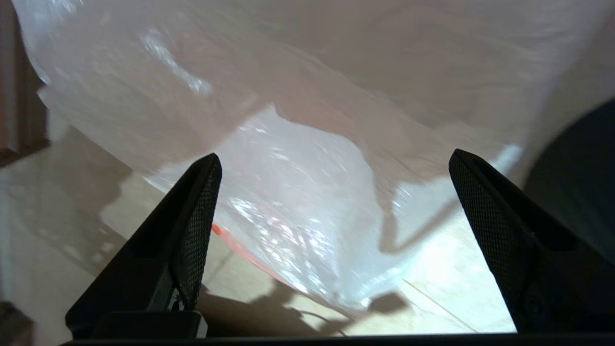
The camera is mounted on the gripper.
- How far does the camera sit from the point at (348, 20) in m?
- The point at (348, 20) sits about 0.264 metres away.
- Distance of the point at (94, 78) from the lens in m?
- About 0.354 metres.
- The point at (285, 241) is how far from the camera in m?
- The point at (285, 241) sits about 0.393 metres away.
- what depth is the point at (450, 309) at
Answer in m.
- Close to 0.394 metres.
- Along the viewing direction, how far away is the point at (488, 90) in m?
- 0.260 metres, roughly.
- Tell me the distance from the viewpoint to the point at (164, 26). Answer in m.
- It's roughly 0.313 metres from the lens.
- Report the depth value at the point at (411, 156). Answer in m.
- Somewhere near 0.308 metres.
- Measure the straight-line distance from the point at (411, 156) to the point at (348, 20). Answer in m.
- Roughly 0.138 metres in a straight line.
